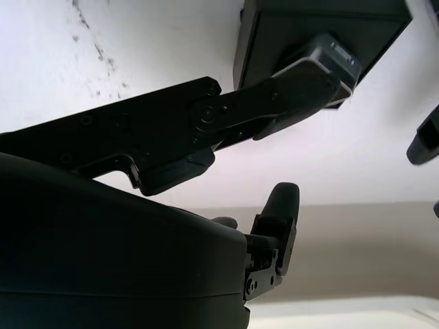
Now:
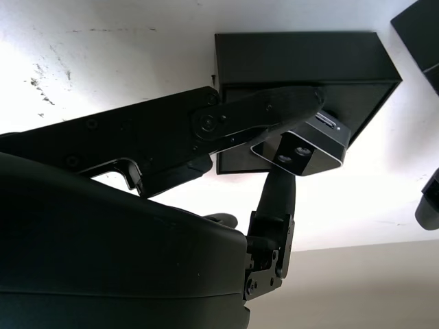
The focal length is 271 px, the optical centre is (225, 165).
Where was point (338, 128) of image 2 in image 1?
[352, 62]
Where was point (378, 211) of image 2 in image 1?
[367, 167]
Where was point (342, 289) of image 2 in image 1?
[324, 240]
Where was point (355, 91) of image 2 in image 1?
[369, 30]
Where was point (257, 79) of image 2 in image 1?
[288, 9]
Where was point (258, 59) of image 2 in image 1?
out of view
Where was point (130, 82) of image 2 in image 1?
[165, 10]
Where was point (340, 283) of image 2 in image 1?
[323, 235]
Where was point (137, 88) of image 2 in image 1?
[170, 17]
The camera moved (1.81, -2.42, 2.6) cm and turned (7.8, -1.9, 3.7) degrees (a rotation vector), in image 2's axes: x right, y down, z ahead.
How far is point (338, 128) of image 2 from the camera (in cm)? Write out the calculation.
Same point in image 1: (352, 62)
Lens distortion: small
Corrected for the turn = (352, 62) rotated by (-7.8, 1.9, -3.7) degrees = (352, 93)
Parallax in y = 93 - 128 = -35 px
Pixels from centre = 93 - 165 = -72 px
Depth = (focal length * move down - pixels from centre * move ahead) / parallax = (271 * (-2.42) - (-72) * 2.6) / (-35) = (-655.82 - (-187.2)) / (-35) = -468.62 / (-35) = 13.4 cm
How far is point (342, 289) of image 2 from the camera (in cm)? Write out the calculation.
Same point in image 1: (324, 240)
Lens distortion: small
Corrected for the turn = (324, 240) rotated by (-7.8, 1.9, -3.7) degrees = (346, 275)
Parallax in y = 275 - 289 = -14 px
Pixels from centre = 275 - 165 = 110 px
Depth = (focal length * move down - pixels from centre * move ahead) / parallax = (271 * (-2.42) - 110 * 2.6) / (-14) = (-655.82 - 286) / (-14) = -941.82 / (-14) = 67.3 cm
